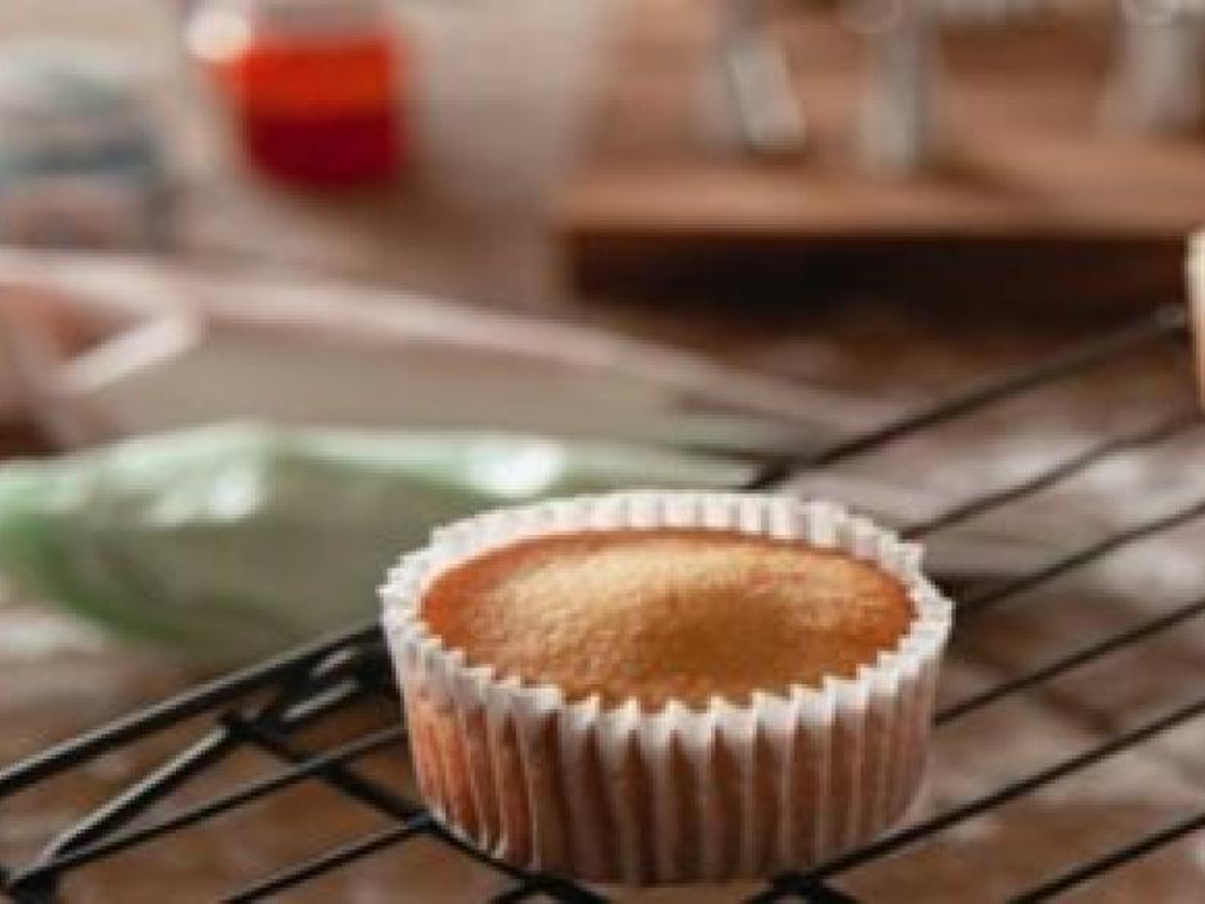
When you look at this picture and think about how far things are from the camera, which would you say is nearer, the cupcake @ (x=666, y=683) or the spot at pixel (x=959, y=251)?
Answer: The cupcake @ (x=666, y=683).
What distance separates the spot at pixel (x=959, y=251) from the cupcake @ (x=666, y=683)? Give it in centimetres. A rough figure will do. Don't use digits.
Answer: Twenty-six centimetres.
Is the spot at pixel (x=906, y=308) nearer to the camera than the spot at pixel (x=505, y=753), or the other way round?
Answer: The spot at pixel (x=505, y=753).
What's the camera's distance to the golden brown cupcake top @ (x=667, y=613)? Give it in centimetres. A rough figure will do. Don't use digits.
Answer: Eighty-three centimetres.
